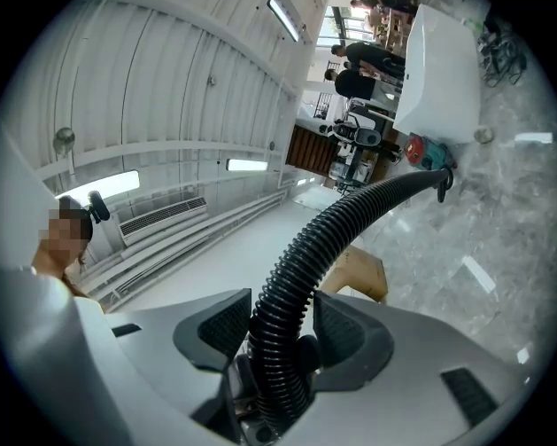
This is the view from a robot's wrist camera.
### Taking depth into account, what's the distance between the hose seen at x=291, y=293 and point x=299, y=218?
I get 399.7 cm.

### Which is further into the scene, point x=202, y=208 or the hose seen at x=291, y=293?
Point x=202, y=208, it's more distant.

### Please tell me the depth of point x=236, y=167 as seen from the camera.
It's about 207.8 cm away.

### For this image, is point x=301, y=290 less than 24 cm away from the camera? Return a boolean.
True

